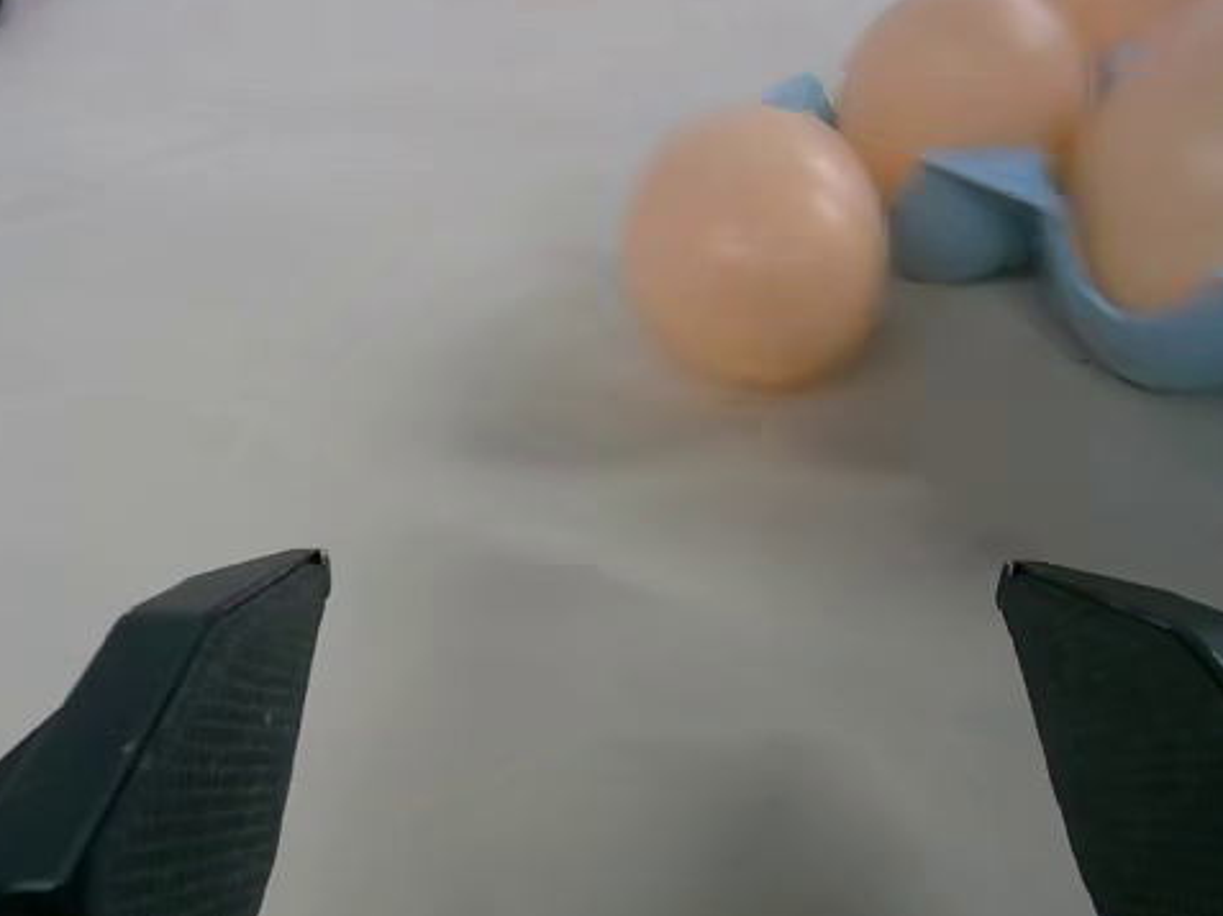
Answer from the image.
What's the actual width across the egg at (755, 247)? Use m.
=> about 0.038 metres
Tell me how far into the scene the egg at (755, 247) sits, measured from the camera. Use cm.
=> about 13.9 centimetres
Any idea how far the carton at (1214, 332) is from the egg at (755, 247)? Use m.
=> about 0.063 metres
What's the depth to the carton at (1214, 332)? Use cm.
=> about 13.5 centimetres
